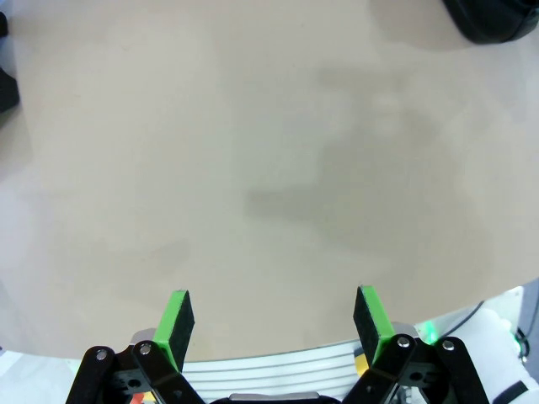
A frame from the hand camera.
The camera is 0.28 m above the floor.
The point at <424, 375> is 0.21 m above the floor.
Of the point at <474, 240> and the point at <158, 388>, the point at <158, 388> is higher.
